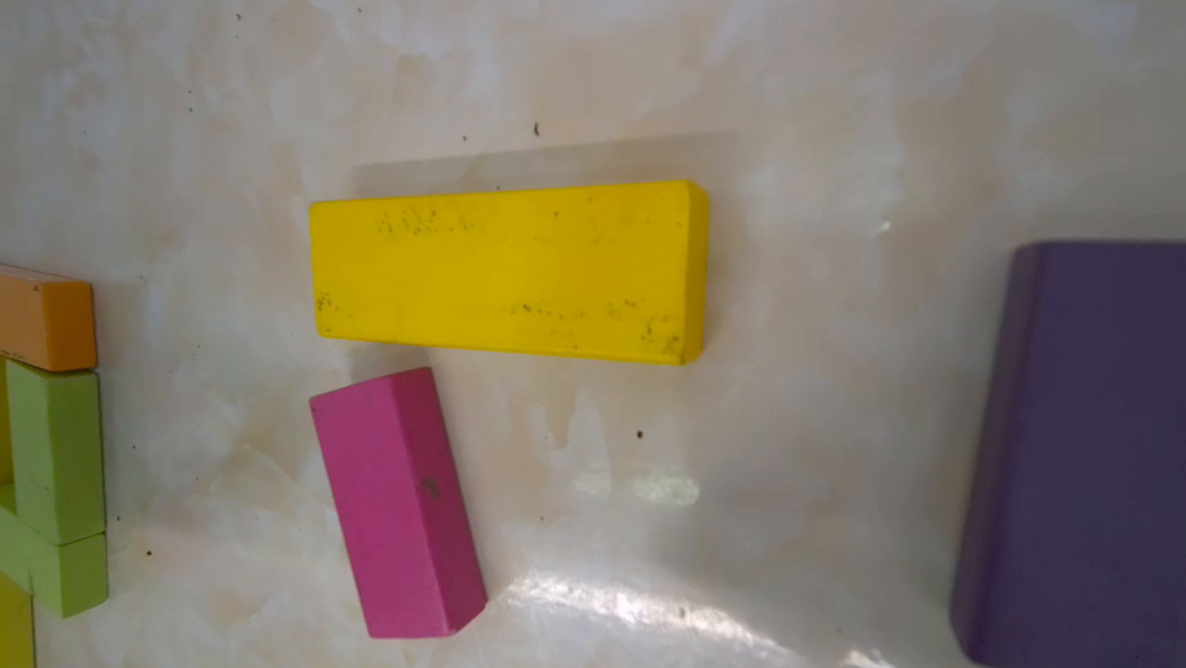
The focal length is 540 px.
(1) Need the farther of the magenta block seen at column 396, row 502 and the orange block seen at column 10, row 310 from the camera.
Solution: The orange block
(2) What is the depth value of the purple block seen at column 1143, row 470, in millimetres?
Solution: 75 mm
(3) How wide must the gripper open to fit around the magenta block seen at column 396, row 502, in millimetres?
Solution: 32 mm
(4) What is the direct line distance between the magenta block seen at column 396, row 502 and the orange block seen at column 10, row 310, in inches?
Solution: 7 in
